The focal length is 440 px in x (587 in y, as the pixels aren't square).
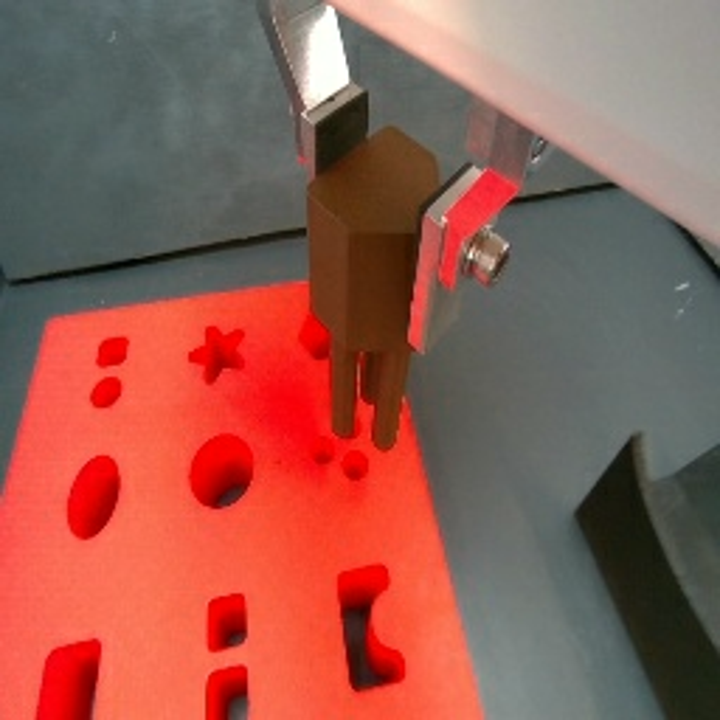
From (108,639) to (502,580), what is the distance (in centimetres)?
21.7

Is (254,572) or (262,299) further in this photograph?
(262,299)

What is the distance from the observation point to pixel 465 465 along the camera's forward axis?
0.31 metres

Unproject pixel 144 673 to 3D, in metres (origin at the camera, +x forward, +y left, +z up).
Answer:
(0.197, 0.093, -0.105)

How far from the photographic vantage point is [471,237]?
10.4 cm

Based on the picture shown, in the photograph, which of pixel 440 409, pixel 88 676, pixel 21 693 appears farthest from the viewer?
pixel 440 409

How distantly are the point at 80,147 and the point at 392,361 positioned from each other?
352mm

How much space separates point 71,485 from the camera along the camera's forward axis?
0.785 ft

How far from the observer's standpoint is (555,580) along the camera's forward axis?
0.27m

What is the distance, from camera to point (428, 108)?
1.382 feet

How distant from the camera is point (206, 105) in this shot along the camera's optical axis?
0.38m

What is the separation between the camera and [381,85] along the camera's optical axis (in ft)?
1.34

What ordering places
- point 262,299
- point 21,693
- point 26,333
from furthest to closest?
point 26,333 → point 262,299 → point 21,693

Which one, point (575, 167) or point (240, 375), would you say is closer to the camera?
point (240, 375)

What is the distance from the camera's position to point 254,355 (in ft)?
0.94

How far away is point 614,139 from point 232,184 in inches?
14.86

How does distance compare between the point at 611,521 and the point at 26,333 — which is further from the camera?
the point at 26,333

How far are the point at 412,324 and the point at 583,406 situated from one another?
265mm

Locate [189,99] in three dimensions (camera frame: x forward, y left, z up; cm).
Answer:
(38.1, 14.1, 17.2)

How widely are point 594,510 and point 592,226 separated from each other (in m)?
0.26

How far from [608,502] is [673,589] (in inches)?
1.81

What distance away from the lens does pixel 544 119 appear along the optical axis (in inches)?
2.69

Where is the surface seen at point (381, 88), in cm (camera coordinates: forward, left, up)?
(41.0, -2.8, 19.3)
